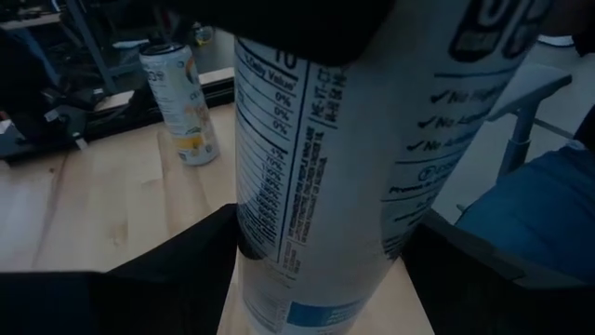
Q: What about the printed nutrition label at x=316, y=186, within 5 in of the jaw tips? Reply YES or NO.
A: YES.
